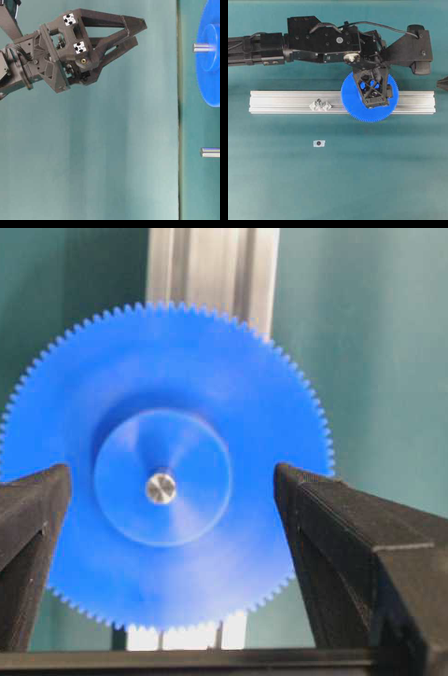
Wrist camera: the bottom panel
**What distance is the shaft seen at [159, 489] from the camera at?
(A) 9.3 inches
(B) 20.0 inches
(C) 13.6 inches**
A

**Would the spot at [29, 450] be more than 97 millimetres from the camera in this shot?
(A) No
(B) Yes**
B

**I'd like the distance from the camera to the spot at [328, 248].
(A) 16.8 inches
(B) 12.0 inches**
B

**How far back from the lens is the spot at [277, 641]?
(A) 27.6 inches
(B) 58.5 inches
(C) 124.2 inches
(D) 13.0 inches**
D

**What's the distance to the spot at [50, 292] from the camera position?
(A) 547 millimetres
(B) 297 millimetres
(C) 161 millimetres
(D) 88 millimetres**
B

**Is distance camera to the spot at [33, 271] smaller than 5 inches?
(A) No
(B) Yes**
A

